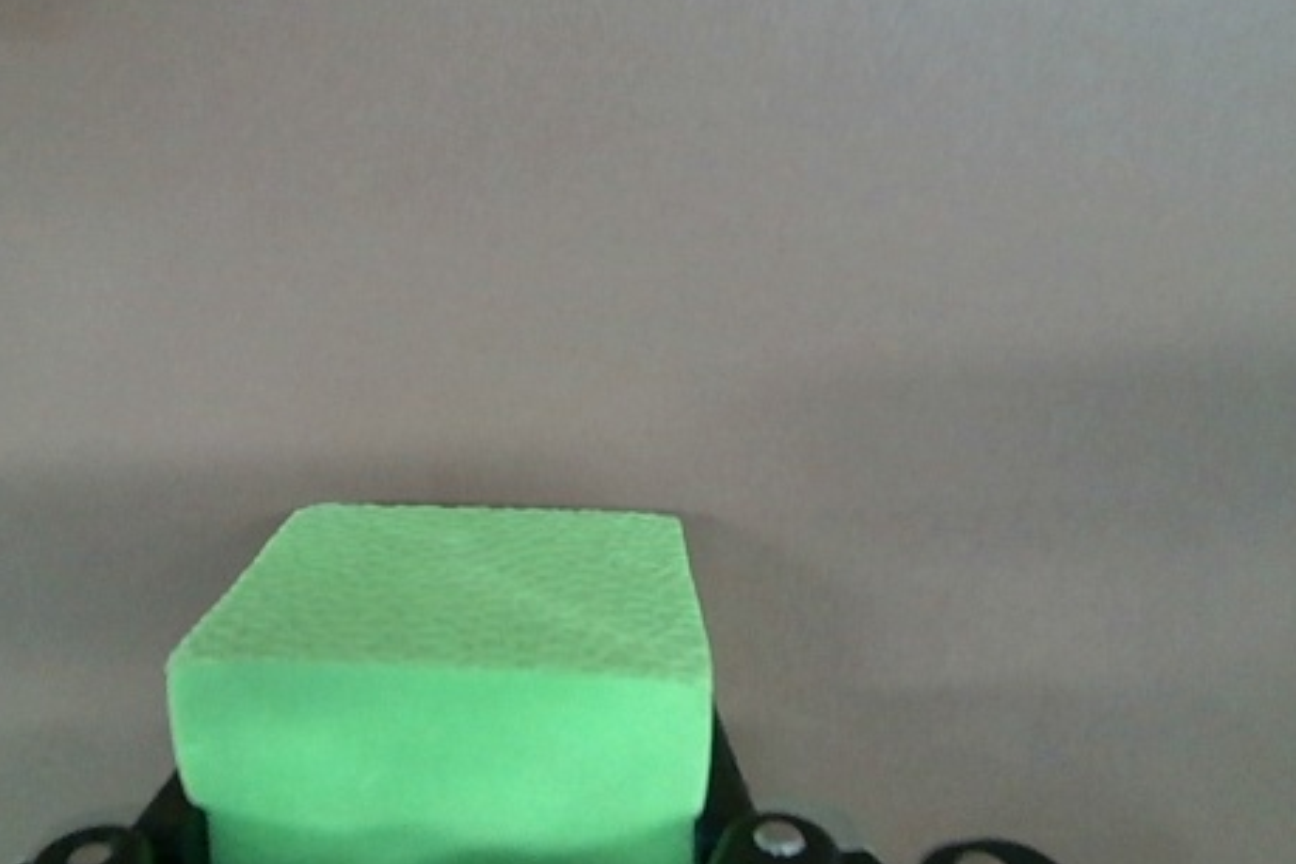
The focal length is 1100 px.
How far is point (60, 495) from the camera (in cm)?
19.0
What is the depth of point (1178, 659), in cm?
18.1
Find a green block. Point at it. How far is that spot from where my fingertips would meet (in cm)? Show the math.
Where the fingertips would meet: at (471, 729), depth ~ 16.4 cm
Green block: at (444, 710), depth ~ 11.9 cm
Ahead = object depth - fingertip depth = 11.9 - 16.4 = -4.5 cm
Right of the fingertips ~ 0.0 cm
Down from the fingertips ~ -1.8 cm
Total distance = sqrt(ahead**2 + right**2 + down**2) = sqrt((-4.5)**2 + 0.0**2 + (-1.8)**2) = 4.8 cm
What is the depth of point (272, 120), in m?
0.18
